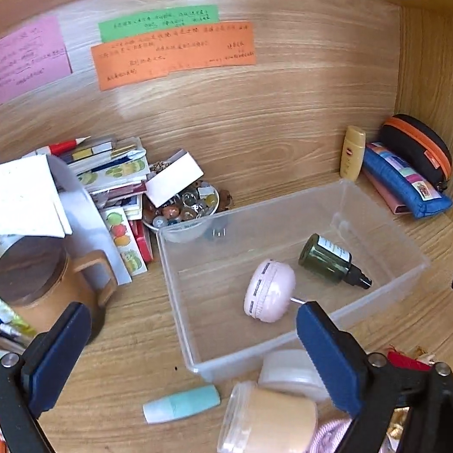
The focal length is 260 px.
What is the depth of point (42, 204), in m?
0.176
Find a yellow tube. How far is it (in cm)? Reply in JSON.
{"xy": [353, 152], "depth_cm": 37.9}
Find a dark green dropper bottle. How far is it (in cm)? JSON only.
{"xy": [330, 259], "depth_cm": 25.7}
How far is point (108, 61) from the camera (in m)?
0.262
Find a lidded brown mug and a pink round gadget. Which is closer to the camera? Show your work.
Lidded brown mug: pixel (44, 280), depth ≈ 20.0 cm
Pink round gadget: pixel (270, 291), depth ≈ 22.3 cm
Comparison: 20.0 < 22.3
Closer to the camera: lidded brown mug
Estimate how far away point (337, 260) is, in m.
0.254
